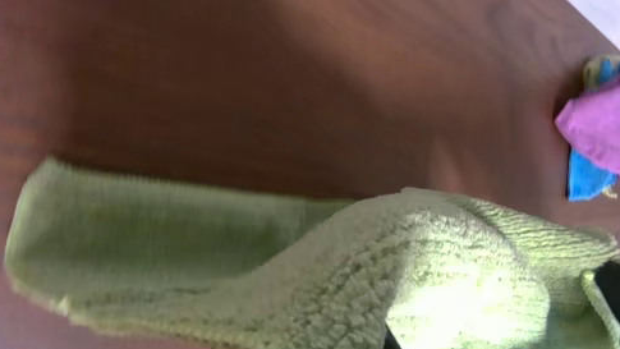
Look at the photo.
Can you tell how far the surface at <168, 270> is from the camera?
9 in.
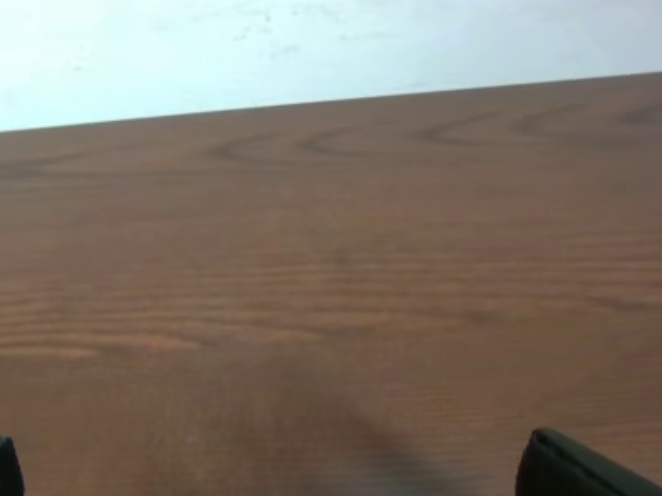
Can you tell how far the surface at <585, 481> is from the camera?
3 in.
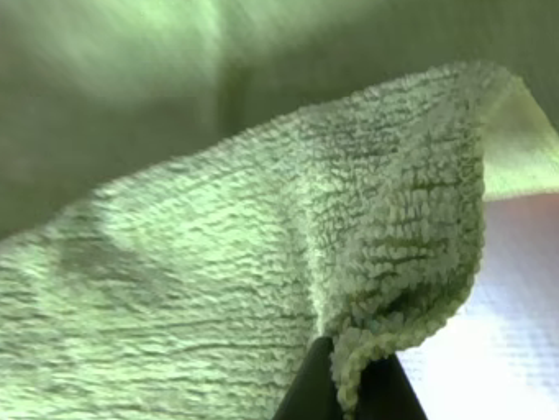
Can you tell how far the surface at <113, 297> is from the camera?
8 in.
